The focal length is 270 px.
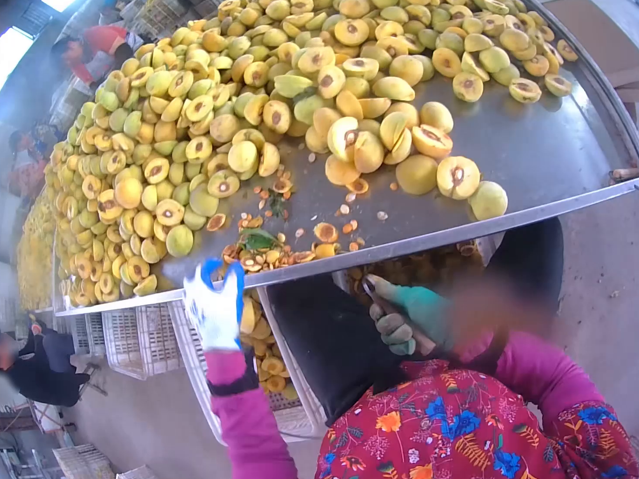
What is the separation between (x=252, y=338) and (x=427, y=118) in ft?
2.494

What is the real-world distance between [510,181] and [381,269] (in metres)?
0.364

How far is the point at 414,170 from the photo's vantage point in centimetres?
40.0

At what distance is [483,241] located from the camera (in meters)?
0.514

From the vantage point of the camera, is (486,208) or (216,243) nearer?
(486,208)

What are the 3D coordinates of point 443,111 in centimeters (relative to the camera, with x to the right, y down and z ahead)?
(22.2, -23.2, 40.4)

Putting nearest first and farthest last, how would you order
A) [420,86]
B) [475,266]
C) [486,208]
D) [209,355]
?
[209,355], [486,208], [420,86], [475,266]

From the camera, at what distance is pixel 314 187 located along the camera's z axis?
19.48 inches

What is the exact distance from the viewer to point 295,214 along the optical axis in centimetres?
49.8

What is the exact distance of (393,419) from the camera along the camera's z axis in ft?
0.767

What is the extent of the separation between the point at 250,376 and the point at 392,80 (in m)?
0.540

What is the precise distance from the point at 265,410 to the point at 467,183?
0.451 metres

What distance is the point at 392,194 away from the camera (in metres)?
0.441

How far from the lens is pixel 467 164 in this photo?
371mm

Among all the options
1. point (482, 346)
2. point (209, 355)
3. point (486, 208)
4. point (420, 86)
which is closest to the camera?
point (482, 346)

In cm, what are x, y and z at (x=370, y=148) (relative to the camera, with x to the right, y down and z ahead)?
(8.0, -14.4, 40.2)

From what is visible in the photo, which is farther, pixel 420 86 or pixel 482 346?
pixel 420 86

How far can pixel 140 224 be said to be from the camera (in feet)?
1.858

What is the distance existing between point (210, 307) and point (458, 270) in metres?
0.517

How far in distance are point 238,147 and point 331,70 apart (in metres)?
0.232

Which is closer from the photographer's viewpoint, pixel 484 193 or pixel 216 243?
pixel 484 193

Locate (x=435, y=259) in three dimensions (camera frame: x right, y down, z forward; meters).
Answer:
(0.277, 0.047, 0.596)

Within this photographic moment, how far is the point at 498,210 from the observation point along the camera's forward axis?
34.3cm
